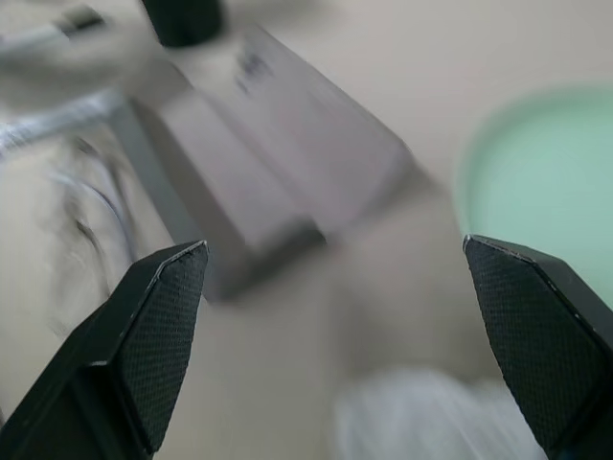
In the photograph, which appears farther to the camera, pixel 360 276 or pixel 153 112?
pixel 153 112

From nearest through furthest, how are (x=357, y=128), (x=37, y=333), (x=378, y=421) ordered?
(x=378, y=421)
(x=37, y=333)
(x=357, y=128)

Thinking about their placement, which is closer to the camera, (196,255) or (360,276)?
(196,255)

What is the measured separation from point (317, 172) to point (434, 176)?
0.062 meters

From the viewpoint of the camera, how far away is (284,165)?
214 millimetres

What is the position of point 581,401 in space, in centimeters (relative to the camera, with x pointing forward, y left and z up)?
(6.0, -4.5, -2.8)

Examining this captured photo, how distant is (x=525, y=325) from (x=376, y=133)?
16.4 centimetres

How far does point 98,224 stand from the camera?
0.206 meters

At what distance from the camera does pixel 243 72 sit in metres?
0.272

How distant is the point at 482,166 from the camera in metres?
0.192

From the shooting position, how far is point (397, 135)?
21.8cm

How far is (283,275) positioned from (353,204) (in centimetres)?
5.3

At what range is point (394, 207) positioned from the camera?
0.191m

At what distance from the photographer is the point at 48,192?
0.224 metres

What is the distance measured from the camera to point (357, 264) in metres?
0.176

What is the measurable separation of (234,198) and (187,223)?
28 millimetres

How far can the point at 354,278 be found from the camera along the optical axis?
0.172 meters

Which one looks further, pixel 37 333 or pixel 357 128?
pixel 357 128

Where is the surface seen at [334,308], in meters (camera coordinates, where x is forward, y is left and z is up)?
(0.164, -0.014, -0.035)

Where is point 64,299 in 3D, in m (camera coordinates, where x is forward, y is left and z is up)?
(0.179, 0.114, -0.034)

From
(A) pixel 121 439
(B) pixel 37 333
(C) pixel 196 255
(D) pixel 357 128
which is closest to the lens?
(A) pixel 121 439

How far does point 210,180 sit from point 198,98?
0.080 meters

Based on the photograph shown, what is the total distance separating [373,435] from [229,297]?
0.264 feet
